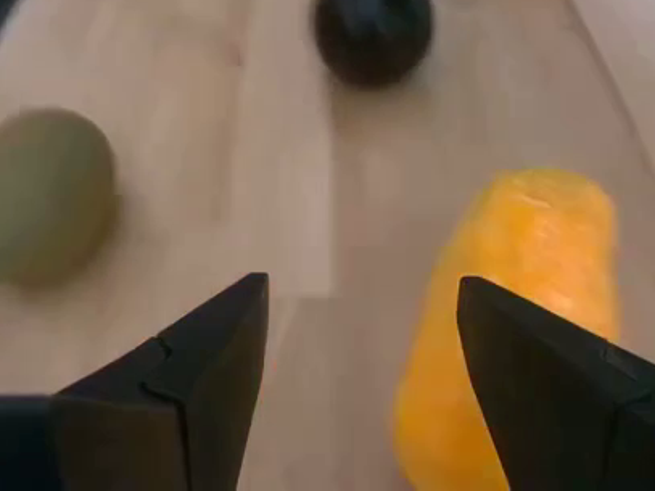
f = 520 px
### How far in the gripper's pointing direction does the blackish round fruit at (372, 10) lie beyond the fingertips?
Roughly 14.9 cm.

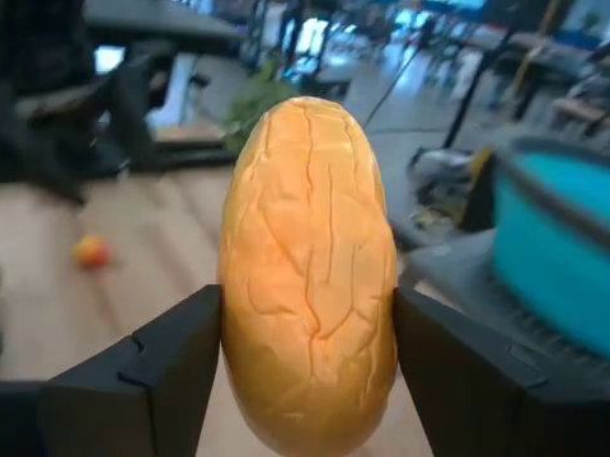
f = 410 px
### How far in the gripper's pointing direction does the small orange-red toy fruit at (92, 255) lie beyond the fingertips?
Roughly 28.9 cm.

